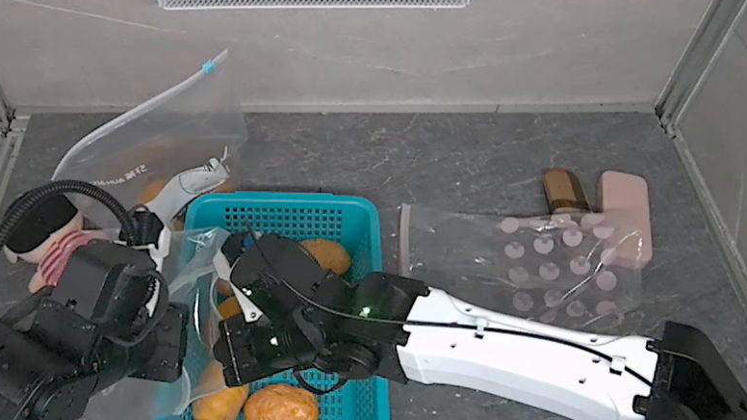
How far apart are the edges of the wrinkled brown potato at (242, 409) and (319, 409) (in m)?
0.093
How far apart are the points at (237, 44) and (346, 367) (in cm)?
72.0
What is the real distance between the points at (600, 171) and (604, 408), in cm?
74.5
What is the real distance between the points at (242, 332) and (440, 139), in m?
0.632
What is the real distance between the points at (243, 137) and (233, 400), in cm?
35.2
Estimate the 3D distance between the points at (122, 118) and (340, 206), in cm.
32.9
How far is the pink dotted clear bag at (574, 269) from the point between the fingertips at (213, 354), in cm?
50.2
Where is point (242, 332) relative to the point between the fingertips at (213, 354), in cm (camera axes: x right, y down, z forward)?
4.0, -4.3, -8.5
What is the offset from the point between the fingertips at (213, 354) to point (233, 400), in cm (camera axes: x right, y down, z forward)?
1.5, 7.6, 7.7
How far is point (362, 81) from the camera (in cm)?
120.1
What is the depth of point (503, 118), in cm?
122.1
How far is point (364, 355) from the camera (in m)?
0.563
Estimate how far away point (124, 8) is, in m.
1.082
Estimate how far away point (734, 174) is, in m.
1.130
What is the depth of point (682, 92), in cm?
121.9
